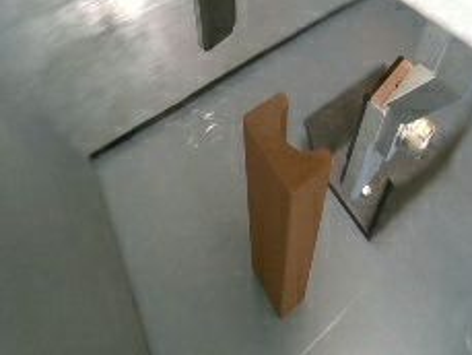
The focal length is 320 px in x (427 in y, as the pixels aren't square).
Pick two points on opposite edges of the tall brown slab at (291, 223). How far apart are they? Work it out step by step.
Actual size ≈ 14.6 cm
Edges: (284, 95), (296, 303)
Apparent size = √((296 - 284)² + (303 - 95)²) = 208 px
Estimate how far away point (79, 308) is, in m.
0.24
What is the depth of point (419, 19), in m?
0.47
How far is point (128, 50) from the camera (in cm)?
36.5
